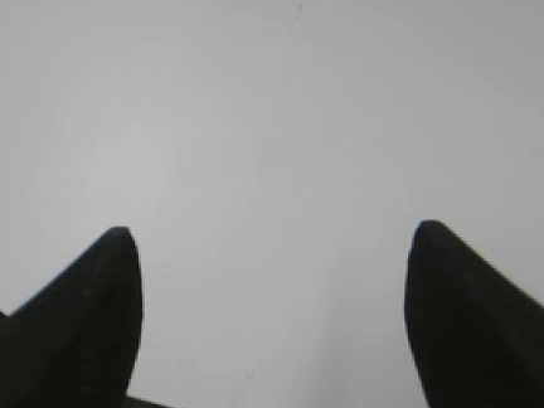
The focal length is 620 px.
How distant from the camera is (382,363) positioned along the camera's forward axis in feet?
1.02

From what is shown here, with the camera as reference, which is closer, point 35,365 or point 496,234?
point 35,365

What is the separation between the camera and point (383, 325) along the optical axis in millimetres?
315

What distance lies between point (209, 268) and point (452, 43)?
194mm

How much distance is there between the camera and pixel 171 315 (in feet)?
1.02

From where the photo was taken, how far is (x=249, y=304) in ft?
1.03

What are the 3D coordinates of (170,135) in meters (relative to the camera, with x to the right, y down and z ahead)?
(-0.056, -0.038, 0.338)

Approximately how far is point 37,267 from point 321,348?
146 millimetres

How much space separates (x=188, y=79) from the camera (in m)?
0.35

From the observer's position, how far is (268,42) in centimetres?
35.6

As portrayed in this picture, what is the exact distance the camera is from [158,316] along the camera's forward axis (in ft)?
1.02

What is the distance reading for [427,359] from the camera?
11.3 cm

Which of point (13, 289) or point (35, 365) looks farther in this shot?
point (13, 289)

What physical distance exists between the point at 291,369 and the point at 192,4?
213 millimetres

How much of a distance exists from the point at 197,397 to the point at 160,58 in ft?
0.60

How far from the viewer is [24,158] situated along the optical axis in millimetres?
331

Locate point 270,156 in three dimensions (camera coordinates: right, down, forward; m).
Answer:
(-0.001, -0.026, 0.337)

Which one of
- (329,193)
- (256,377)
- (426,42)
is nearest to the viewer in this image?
(256,377)

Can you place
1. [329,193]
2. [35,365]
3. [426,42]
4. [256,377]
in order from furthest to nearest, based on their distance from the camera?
[426,42] > [329,193] > [256,377] > [35,365]

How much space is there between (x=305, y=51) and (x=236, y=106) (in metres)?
0.05

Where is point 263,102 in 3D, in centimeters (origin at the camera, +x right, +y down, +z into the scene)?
(-0.5, -5.7, 34.6)

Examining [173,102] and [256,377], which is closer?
[256,377]

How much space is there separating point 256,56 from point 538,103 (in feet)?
0.54
